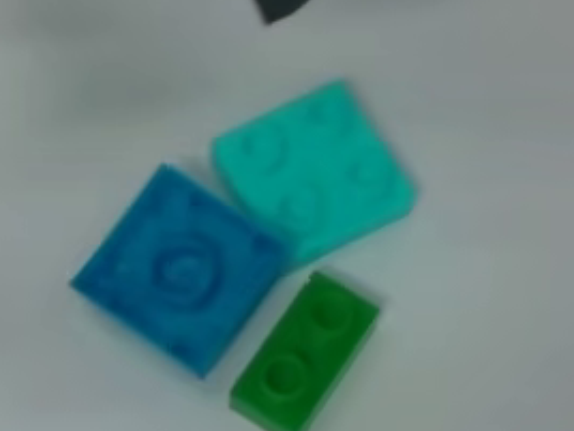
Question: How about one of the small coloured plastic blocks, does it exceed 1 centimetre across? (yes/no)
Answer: Yes.

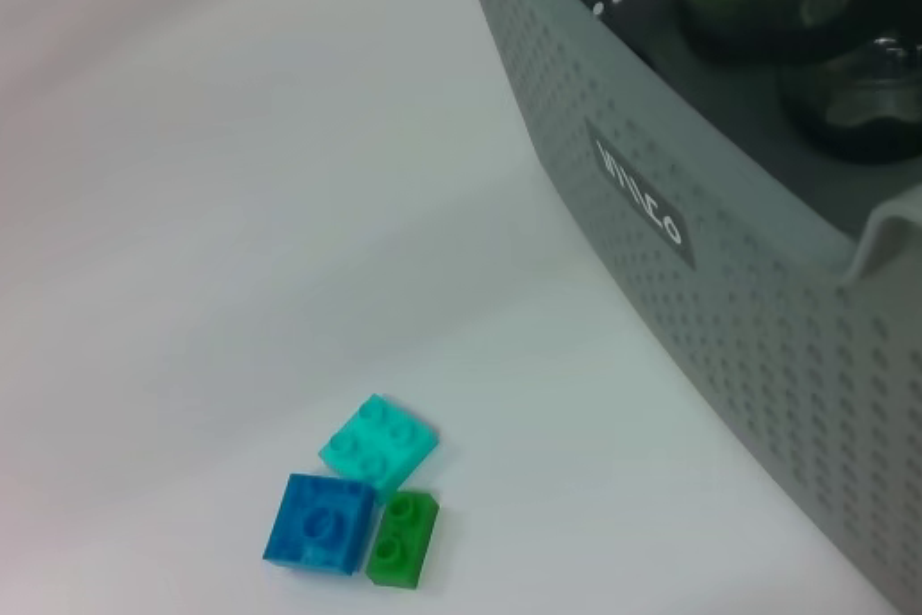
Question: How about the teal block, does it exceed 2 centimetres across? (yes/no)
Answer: Yes.

